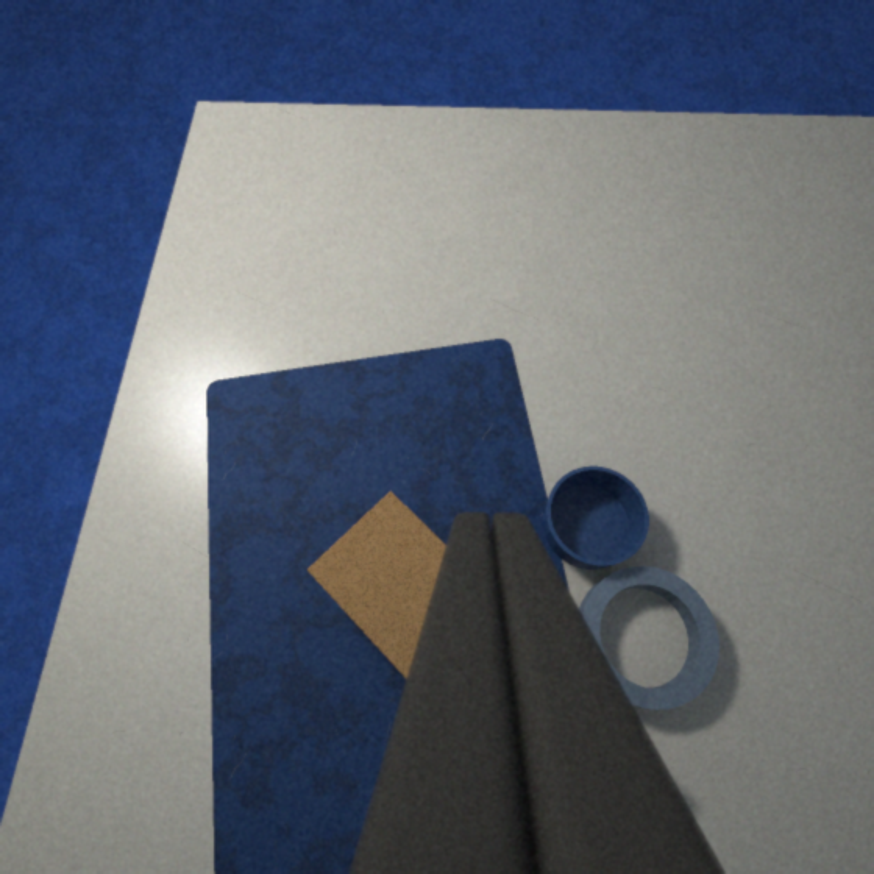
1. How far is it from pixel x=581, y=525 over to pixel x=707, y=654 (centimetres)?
13.4 centimetres
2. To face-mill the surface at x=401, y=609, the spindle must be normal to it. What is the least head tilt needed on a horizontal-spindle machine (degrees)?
90 degrees
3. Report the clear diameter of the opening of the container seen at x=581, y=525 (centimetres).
7.5 centimetres
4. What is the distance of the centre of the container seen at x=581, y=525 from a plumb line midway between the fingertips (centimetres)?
14.6 centimetres
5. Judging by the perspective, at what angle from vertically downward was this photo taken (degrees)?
22 degrees
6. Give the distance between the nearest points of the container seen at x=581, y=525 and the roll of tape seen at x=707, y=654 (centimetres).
0.5 centimetres
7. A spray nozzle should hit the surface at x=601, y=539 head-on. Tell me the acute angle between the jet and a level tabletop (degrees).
90 degrees
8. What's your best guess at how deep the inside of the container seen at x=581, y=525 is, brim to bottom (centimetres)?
3.4 centimetres
